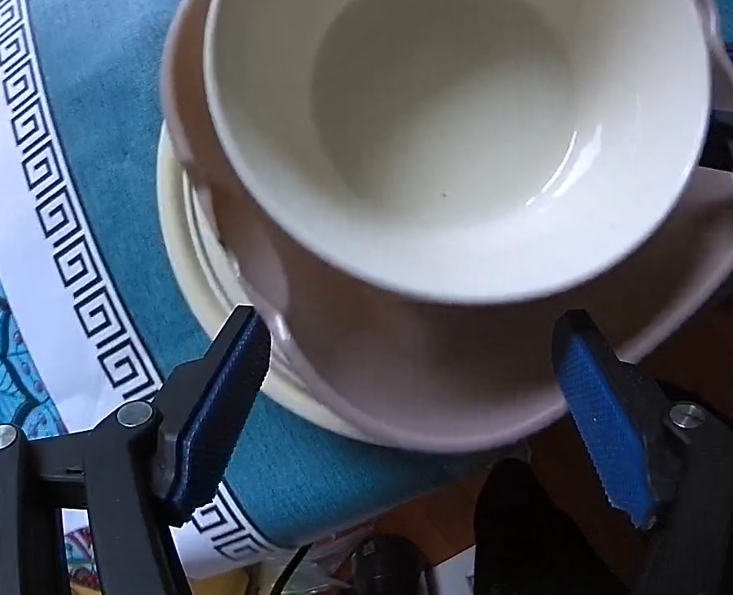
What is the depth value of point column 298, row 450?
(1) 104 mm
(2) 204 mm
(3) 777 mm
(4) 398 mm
2
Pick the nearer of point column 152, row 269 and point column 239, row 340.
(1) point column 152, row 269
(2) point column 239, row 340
2
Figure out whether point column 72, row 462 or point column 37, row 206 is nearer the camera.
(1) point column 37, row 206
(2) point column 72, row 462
2
